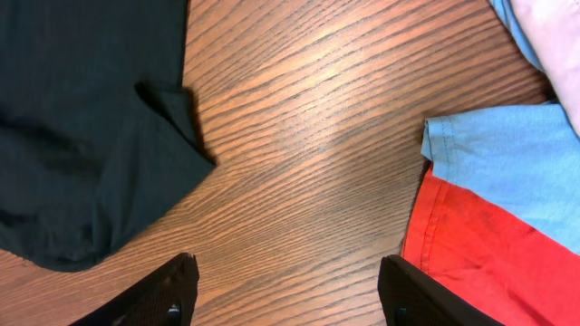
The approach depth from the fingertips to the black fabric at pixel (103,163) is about 19.0 cm.
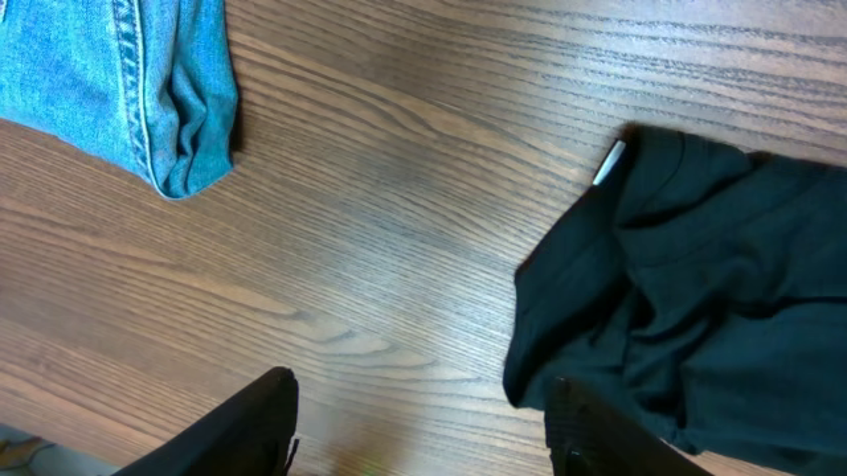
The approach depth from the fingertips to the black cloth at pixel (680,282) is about 12.9 cm.
